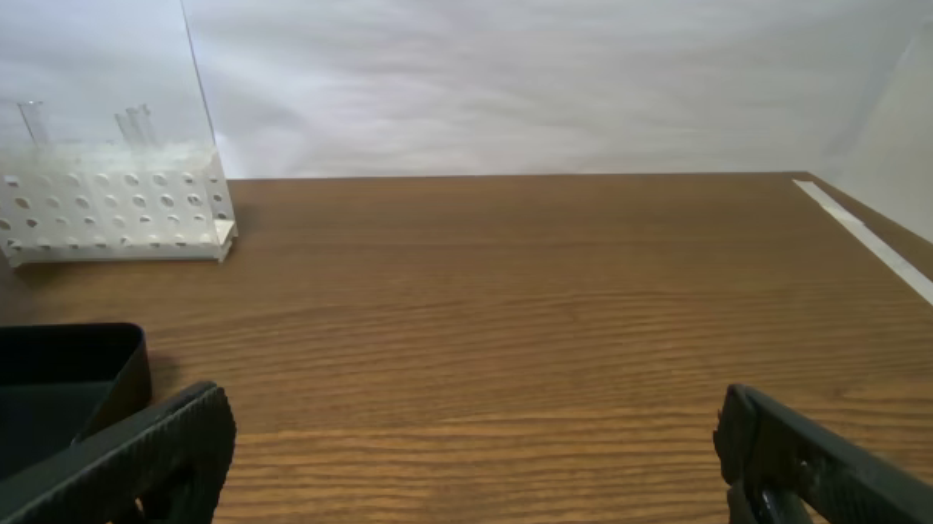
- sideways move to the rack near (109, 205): left: 31.0 centimetres
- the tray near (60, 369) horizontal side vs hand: left
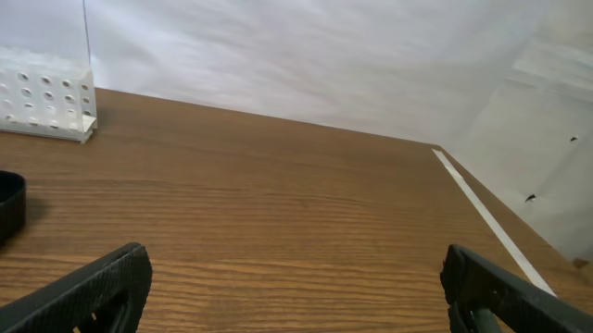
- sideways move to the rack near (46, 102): left: 31.2 centimetres
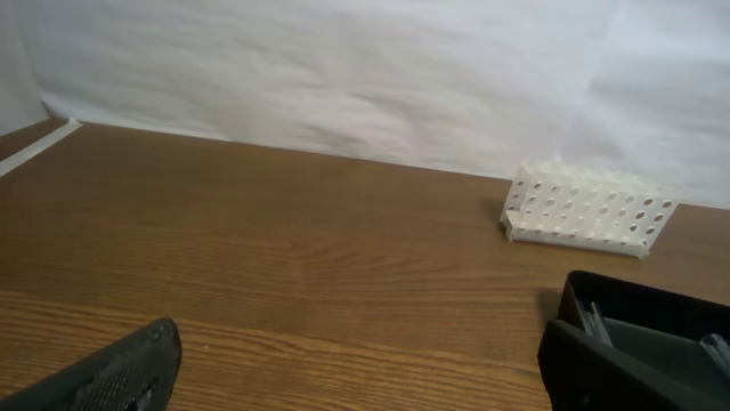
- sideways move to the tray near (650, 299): right: 26.4 centimetres
